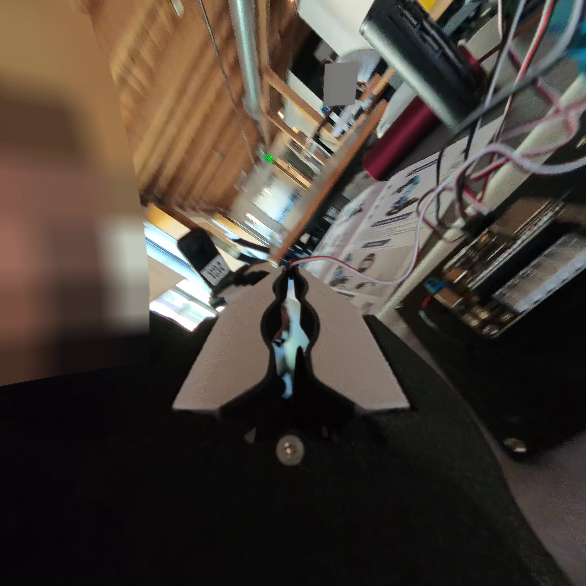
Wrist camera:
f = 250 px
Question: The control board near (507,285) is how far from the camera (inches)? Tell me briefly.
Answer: The control board near (507,285) appears at a camera distance of 4.5 in.

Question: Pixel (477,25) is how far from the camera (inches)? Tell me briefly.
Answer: Pixel (477,25) appears at a camera distance of 48.5 in.

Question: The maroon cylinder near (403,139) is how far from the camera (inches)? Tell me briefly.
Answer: The maroon cylinder near (403,139) appears at a camera distance of 16.9 in.

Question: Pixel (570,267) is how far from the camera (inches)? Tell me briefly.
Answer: Pixel (570,267) appears at a camera distance of 3.8 in.

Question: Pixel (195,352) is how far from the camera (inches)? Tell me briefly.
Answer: Pixel (195,352) appears at a camera distance of 3.1 in.

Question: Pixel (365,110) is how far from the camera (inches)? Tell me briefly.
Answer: Pixel (365,110) appears at a camera distance of 90.2 in.

